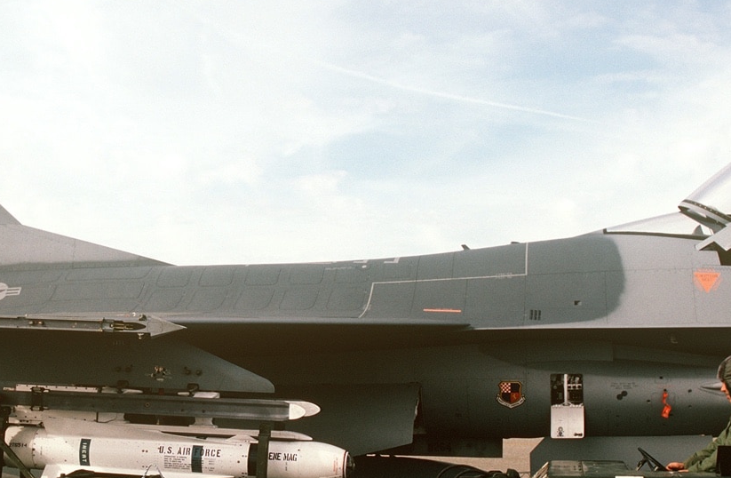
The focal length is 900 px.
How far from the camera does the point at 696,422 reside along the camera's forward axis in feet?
27.5

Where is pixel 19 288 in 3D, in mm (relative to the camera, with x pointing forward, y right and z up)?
(9709, -3826, -542)

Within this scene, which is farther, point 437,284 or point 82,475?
point 437,284

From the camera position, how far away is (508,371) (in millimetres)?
8560

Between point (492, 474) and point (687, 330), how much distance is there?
7.98 ft

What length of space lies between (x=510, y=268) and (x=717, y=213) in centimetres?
193

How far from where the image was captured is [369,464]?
8.85 m

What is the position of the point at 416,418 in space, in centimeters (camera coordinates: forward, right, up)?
(862, 48, -170)

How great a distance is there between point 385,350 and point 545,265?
1710 mm

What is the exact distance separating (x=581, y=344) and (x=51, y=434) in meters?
4.77

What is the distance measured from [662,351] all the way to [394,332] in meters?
2.43

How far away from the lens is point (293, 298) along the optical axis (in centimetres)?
909

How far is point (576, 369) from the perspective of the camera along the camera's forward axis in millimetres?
8448

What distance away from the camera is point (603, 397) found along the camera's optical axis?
8.36 m

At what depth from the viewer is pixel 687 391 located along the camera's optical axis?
8.32 meters

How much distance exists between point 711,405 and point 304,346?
3695 millimetres

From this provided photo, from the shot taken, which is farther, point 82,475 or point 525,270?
point 525,270

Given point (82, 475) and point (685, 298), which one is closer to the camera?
point (82, 475)

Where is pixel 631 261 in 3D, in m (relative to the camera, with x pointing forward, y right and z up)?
(8.62, 2.43, -0.22)

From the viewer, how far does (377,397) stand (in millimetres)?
8654

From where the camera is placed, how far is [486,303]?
8.57 m
